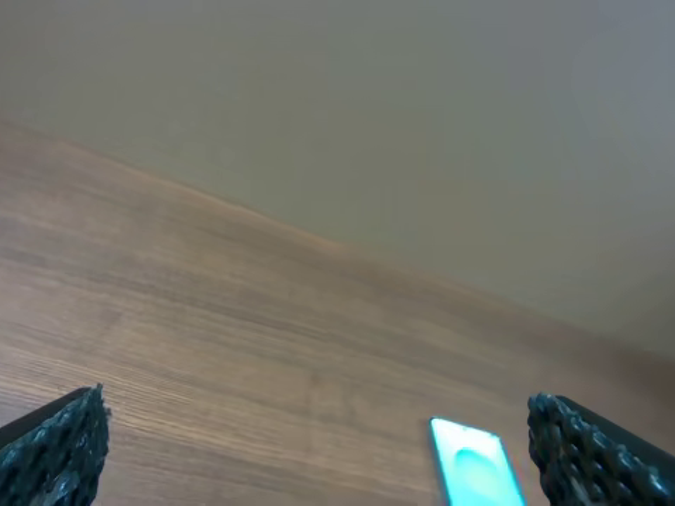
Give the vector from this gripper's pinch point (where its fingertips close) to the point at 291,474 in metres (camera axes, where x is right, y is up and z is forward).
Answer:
(-0.027, -0.113, 0.205)

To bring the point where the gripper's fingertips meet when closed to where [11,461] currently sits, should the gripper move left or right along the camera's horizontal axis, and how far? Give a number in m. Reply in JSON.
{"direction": "left", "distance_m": 0.046}

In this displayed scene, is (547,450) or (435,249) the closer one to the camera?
(547,450)

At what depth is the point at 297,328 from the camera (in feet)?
1.45

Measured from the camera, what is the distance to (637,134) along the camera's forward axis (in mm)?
611

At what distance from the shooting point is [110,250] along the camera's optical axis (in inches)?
16.89

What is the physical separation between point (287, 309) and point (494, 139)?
362 mm

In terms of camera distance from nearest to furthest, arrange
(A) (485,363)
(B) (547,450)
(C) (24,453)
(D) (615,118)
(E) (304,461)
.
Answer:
(C) (24,453)
(B) (547,450)
(E) (304,461)
(A) (485,363)
(D) (615,118)

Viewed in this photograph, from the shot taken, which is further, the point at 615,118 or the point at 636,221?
the point at 636,221

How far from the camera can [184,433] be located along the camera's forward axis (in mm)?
294

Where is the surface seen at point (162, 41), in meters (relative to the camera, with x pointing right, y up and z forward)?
(-0.208, 0.251, 0.534)

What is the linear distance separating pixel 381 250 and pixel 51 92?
48.1 centimetres

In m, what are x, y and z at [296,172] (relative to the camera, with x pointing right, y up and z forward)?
(-0.056, 0.109, 0.616)

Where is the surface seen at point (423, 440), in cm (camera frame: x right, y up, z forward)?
(7.1, -15.6, 37.7)

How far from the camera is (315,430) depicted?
1.117ft

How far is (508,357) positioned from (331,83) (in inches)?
15.88

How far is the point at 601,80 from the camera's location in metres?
0.58

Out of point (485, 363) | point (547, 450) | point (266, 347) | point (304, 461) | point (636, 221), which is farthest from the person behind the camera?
point (636, 221)

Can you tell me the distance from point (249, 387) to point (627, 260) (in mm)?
631

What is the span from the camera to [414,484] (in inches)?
13.17

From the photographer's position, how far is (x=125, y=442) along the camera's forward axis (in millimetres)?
272

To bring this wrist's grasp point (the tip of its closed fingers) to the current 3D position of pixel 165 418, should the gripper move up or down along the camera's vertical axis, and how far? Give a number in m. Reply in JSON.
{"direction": "down", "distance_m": 0.075}

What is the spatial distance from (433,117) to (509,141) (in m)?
0.11

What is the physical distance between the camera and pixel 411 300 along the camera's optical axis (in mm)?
595

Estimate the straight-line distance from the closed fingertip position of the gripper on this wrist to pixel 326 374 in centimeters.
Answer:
31.5

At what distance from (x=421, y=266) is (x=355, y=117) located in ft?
0.81

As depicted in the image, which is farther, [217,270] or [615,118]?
[615,118]
